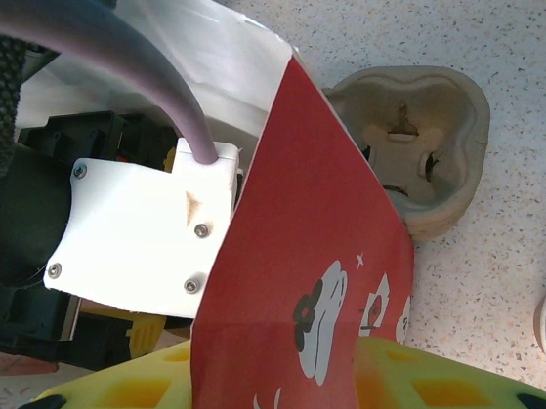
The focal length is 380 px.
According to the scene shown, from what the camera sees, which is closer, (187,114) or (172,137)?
(187,114)

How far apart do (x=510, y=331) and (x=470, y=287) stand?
3.9cm

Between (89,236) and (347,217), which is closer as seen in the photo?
(347,217)

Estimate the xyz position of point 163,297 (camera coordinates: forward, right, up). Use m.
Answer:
(0.134, -0.038, -0.033)

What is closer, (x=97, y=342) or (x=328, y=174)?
(x=328, y=174)

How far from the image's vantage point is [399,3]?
14.35 inches

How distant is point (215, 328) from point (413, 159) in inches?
9.26

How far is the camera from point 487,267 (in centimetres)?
27.9

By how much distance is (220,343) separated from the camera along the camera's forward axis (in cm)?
7.4

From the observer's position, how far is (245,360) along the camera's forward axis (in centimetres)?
8.2

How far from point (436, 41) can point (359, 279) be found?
0.284 meters

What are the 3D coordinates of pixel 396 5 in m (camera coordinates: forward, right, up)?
(0.366, 0.118, 0.191)

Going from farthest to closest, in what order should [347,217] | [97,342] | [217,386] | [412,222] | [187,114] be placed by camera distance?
[412,222]
[97,342]
[347,217]
[187,114]
[217,386]

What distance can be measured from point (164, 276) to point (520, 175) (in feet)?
0.909

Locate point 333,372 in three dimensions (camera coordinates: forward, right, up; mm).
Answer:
(135, 22, -60)

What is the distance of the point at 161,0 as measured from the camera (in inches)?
4.82

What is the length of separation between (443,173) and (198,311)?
0.212 metres

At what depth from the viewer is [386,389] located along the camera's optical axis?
0.217 ft

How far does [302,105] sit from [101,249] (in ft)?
0.319

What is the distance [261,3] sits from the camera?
0.435m

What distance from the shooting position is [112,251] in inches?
5.48

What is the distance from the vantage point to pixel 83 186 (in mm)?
148

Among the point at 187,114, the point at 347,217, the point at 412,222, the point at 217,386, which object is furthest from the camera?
the point at 412,222
